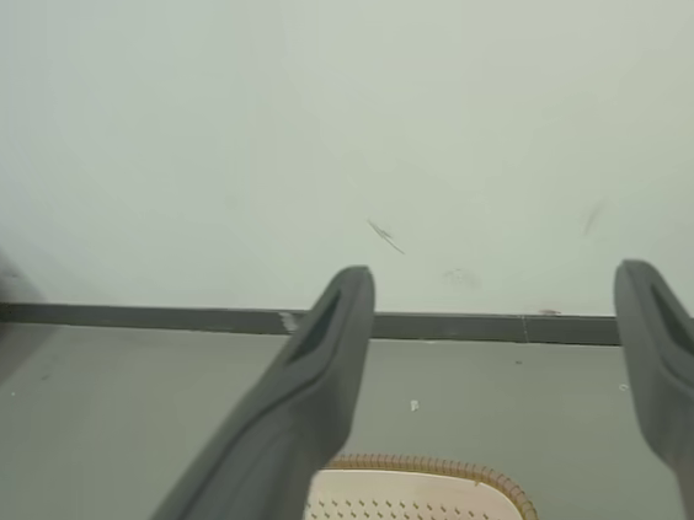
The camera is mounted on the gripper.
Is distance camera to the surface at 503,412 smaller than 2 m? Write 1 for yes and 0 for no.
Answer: 1
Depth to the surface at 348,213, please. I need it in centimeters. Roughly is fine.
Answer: Around 74 cm.
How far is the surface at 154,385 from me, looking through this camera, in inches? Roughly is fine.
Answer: 37 in or so.
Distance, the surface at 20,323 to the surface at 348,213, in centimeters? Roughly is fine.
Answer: Estimated: 76 cm.
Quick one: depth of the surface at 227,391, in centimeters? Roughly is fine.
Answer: Close to 88 cm.
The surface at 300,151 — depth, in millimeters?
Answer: Looks like 709 mm.
